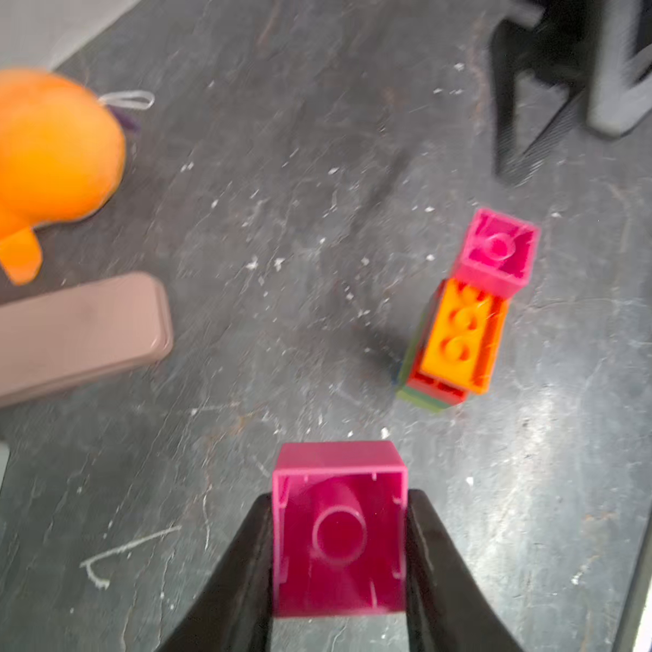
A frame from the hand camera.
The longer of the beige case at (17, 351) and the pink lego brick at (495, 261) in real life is the beige case.
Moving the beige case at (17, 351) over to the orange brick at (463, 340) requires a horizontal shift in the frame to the right.
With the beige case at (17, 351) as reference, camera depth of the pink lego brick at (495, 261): closer.
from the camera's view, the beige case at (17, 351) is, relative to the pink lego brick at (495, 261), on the left.
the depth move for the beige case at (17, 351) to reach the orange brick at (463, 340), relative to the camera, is closer
